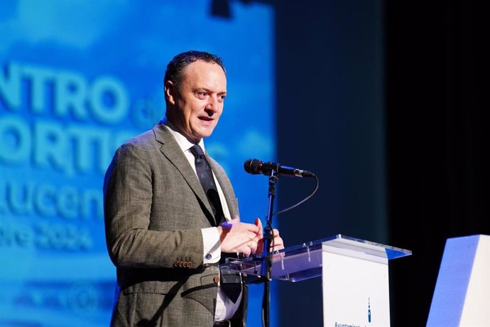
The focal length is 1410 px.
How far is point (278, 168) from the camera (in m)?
5.11
